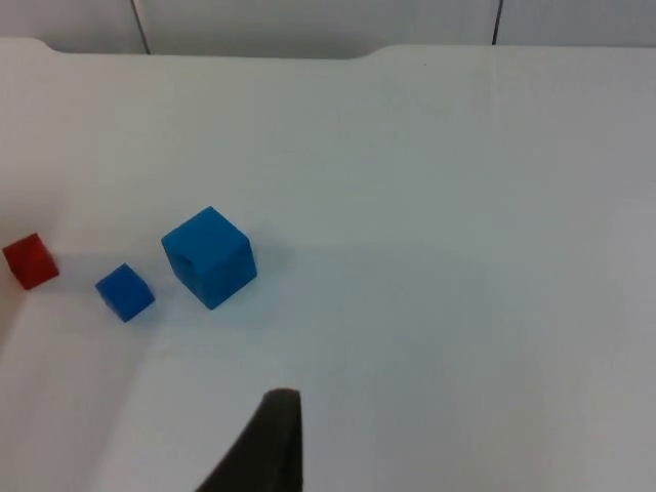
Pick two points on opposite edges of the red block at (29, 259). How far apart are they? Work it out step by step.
Real size ≈ 3.8 cm
Edges: (19, 239), (41, 283)
Size in pixels = √((41 − 19)² + (283 − 239)²) = 49 px
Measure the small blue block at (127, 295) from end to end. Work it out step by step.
Real size ≈ 3.7 cm
Edges: (111, 273), (140, 312)
Size in pixels = √((140 − 111)² + (312 − 273)²) = 49 px
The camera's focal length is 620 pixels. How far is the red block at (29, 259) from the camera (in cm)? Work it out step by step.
Distance from the camera = focal length × real size / size in pixels = 620 × 3.8 / 49 = 48.1 cm
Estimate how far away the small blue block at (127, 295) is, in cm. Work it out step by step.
Distance from the camera = focal length × real size / size in pixels = 620 × 3.7 / 49 = 46.8 cm
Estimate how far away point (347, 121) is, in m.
0.62
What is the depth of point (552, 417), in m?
0.43
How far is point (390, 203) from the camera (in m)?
0.55
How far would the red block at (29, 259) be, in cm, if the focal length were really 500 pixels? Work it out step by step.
Distance from the camera = focal length × real size / size in pixels = 500 × 3.8 / 49 = 38.8 cm
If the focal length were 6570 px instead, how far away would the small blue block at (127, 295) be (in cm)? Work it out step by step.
Distance from the camera = focal length × real size / size in pixels = 6570 × 3.7 / 49 = 496.1 cm
